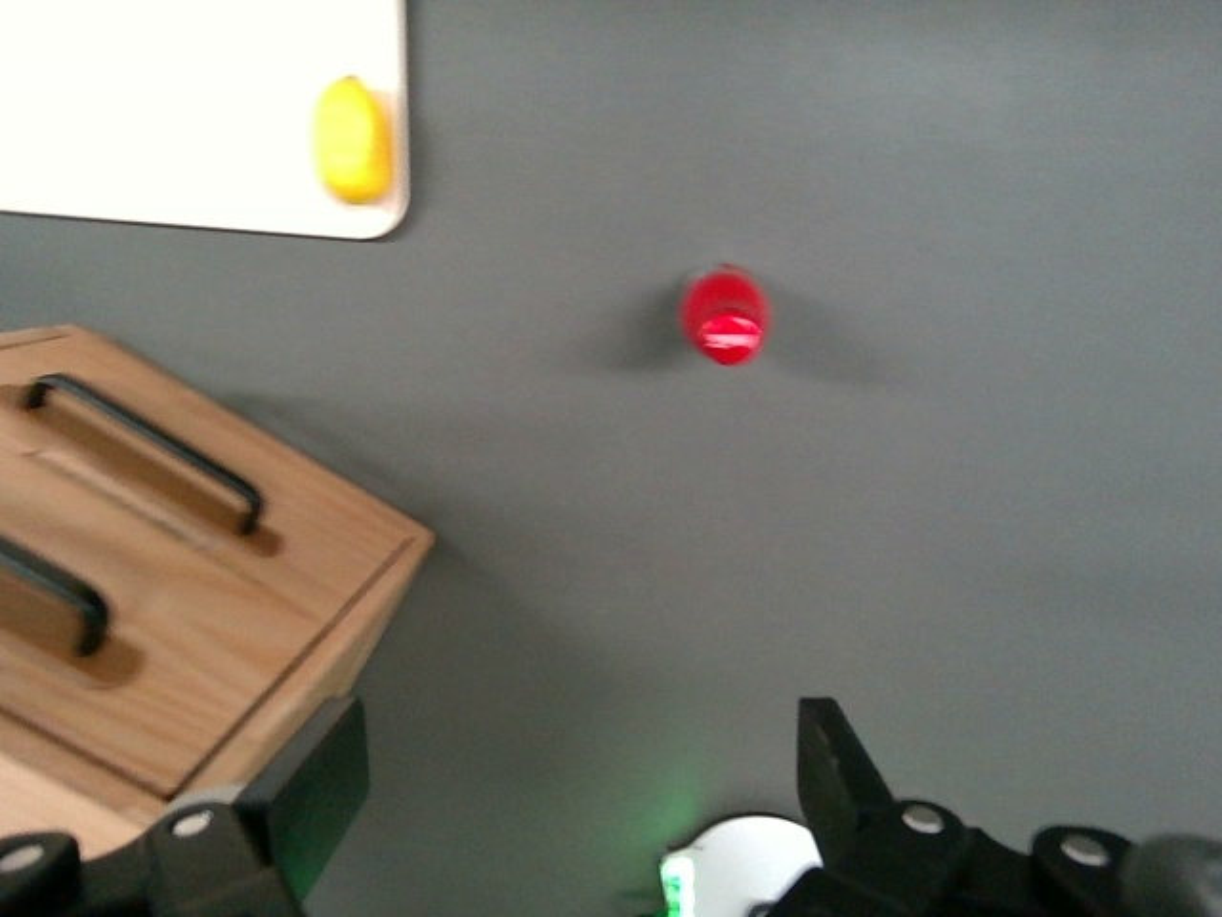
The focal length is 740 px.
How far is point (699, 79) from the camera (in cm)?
50.5
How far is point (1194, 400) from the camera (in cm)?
55.1
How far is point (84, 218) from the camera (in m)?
0.57
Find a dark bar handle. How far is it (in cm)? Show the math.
Pixel: (23, 562)
Edge pixels: (22, 546), (102, 641)
Size in the image = sqrt((102 - 22)^2 + (641 - 546)^2) = 124 px
Physical size: about 6.0 cm
Depth = focal length * physical size / size in the image = 740 * 6.0 / 124 = 35.8 cm
